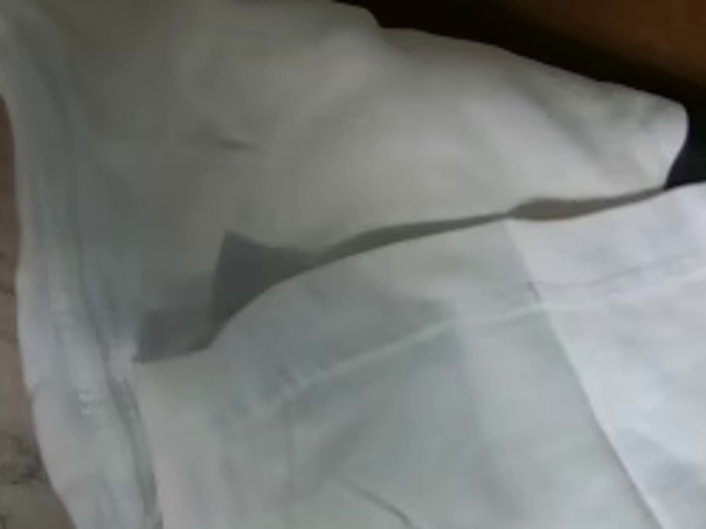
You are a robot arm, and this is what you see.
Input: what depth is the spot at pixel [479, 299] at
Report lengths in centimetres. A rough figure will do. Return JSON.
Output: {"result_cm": 19}
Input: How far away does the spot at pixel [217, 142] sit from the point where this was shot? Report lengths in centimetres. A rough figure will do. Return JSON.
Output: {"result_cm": 18}
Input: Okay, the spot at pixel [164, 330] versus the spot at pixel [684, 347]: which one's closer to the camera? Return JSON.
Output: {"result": "spot at pixel [164, 330]"}
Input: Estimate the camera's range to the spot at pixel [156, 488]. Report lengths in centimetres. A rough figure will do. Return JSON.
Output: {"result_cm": 18}
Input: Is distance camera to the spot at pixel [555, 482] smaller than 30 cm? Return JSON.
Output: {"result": true}
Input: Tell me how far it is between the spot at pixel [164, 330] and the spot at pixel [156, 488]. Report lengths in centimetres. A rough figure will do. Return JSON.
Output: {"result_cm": 3}
